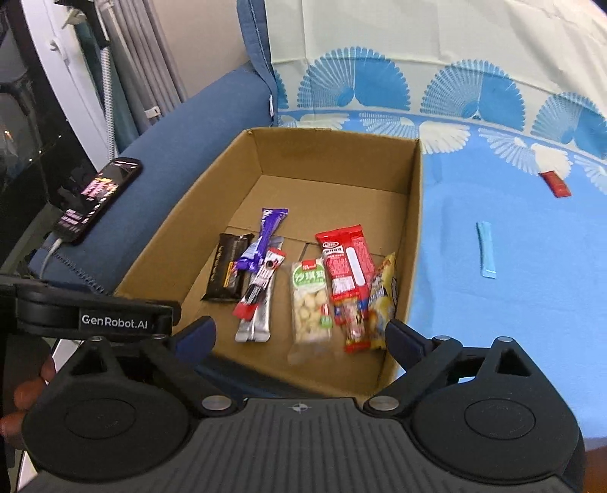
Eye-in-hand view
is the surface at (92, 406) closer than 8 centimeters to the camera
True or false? True
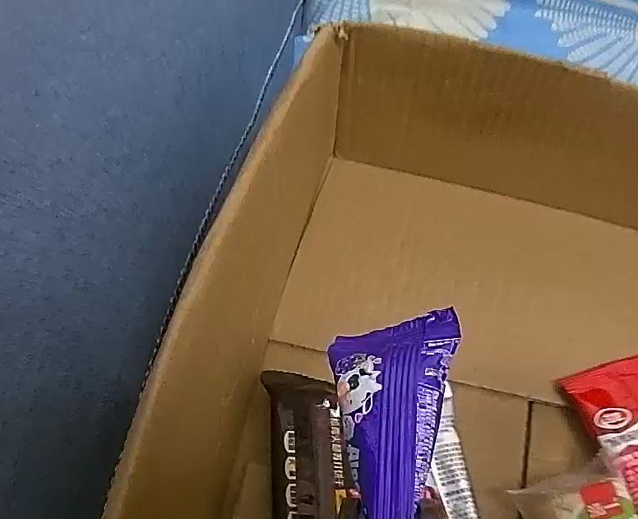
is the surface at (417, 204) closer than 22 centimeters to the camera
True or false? False
